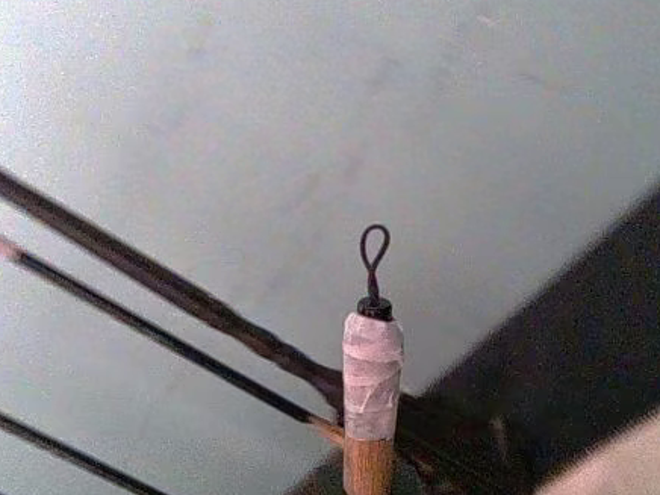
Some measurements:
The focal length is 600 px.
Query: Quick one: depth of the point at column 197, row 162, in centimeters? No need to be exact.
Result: The camera is 42 cm from the point at column 197, row 162.
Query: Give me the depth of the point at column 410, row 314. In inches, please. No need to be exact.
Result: That's 18 in.
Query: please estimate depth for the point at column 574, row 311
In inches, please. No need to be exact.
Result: 15 in.
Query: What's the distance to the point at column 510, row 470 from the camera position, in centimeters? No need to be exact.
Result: 32 cm or so.
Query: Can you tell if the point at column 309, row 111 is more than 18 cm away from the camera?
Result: Yes.
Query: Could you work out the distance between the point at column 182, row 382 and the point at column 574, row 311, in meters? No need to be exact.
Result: About 0.34 m, straight-line.
